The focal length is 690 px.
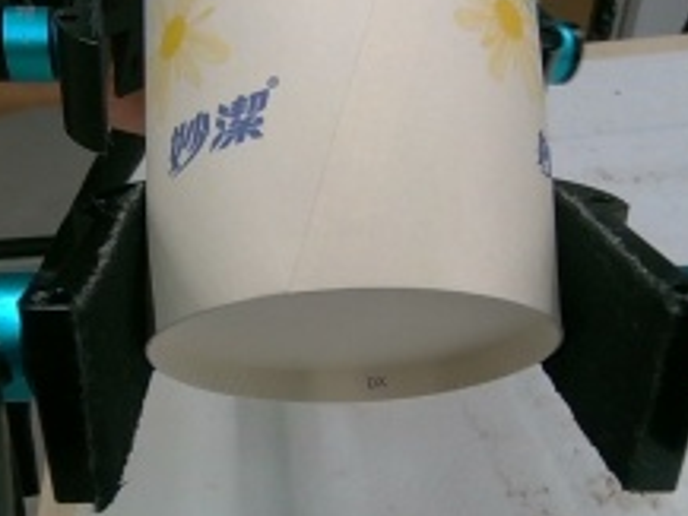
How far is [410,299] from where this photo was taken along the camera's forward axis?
7.7 centimetres

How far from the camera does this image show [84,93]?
0.443 feet

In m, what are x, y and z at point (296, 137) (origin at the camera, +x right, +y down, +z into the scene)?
(-0.005, -0.012, 0.071)

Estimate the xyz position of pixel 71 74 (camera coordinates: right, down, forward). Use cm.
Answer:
(-5.5, -3.7, 13.4)

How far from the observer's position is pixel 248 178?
0.074m

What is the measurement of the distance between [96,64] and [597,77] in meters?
0.482

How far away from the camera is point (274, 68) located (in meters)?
0.071

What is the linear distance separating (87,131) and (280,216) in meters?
0.084

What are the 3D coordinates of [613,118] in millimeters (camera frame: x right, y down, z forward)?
(178, -93, 476)

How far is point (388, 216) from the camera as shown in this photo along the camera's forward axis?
74 mm

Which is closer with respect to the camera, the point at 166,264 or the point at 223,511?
the point at 166,264

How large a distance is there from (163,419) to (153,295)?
0.177 meters

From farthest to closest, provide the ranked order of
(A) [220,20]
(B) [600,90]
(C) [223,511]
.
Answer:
(B) [600,90] → (C) [223,511] → (A) [220,20]

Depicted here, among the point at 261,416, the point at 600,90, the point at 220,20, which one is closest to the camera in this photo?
the point at 220,20

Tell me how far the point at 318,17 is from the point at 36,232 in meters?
1.587

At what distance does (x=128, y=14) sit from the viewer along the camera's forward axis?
0.560ft

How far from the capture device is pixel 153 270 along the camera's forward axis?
89mm

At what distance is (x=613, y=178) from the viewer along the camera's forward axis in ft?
1.332

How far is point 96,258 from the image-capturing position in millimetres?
80

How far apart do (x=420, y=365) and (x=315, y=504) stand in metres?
0.137

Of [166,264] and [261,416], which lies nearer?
[166,264]

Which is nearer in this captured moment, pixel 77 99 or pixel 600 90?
pixel 77 99

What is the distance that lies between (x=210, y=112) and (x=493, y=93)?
0.103ft
